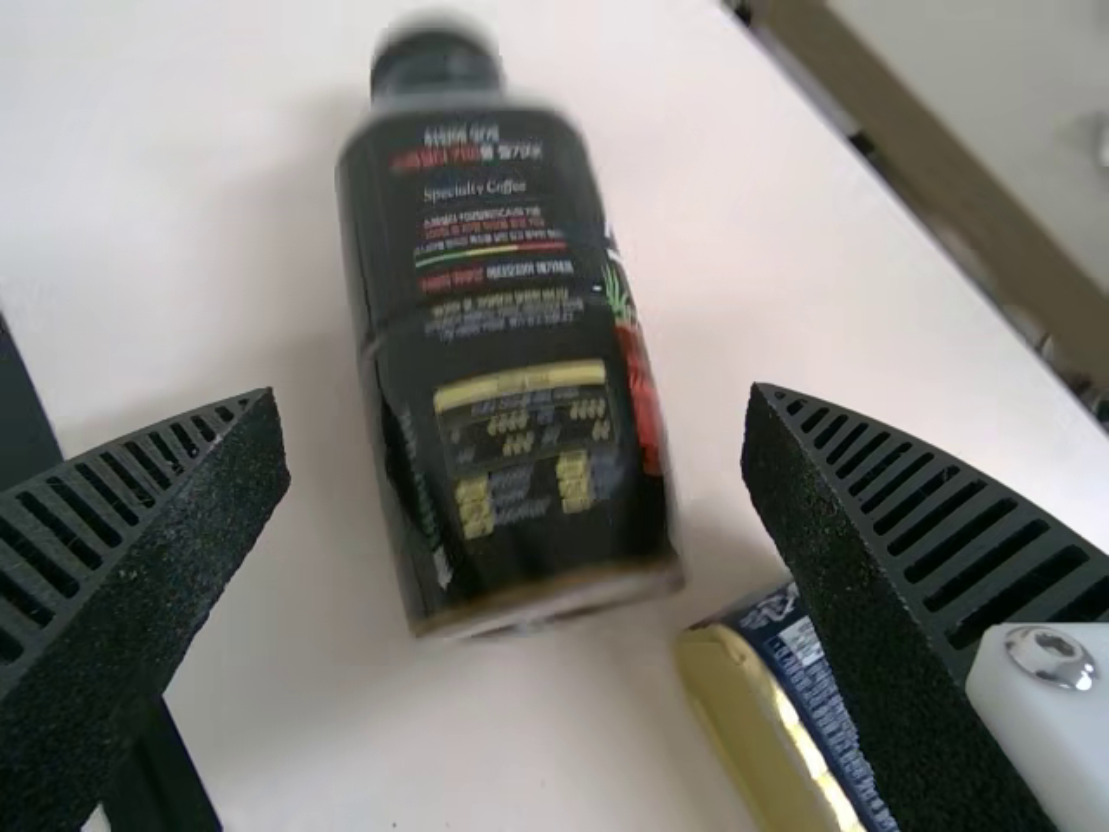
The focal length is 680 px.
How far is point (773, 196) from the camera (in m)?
0.274
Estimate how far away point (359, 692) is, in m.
0.174
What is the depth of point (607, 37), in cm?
28.9
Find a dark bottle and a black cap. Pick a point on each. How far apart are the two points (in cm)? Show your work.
Dark bottle: at (517, 429), depth ≈ 13.2 cm
Black cap: at (428, 56), depth ≈ 18.4 cm
Offset in the image plane ≈ 10.4 cm
Depth offset = 18.4 - 13.2 = 5.2 cm
Distance = √(offset in the image plane² + depth offset²) = √(10.4² + 5.2²) = 11.6 cm
